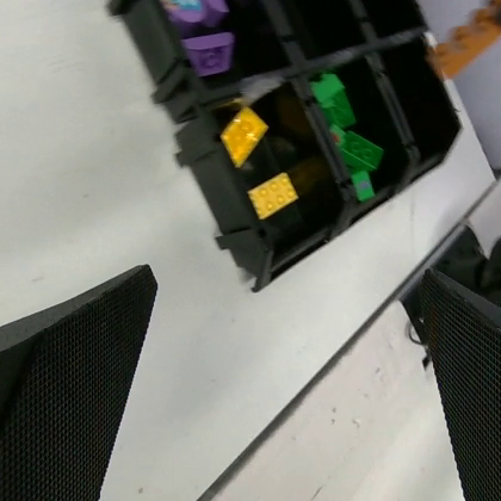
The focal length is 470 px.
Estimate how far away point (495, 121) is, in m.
0.80
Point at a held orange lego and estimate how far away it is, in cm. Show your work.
Position in the image: (467, 41)
Edge pixels: (465, 22), (488, 46)
Apparent size = √((488 − 465)² + (46 − 22)²) = 33 px
Physical size ≈ 2.1 cm
Depth = focal length × physical size / apparent size = 470 × 2.1 / 33 = 29.9 cm
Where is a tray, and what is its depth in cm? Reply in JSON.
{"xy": [189, 158], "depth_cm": 42.9}
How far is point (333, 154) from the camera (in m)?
0.47
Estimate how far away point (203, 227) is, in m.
0.45
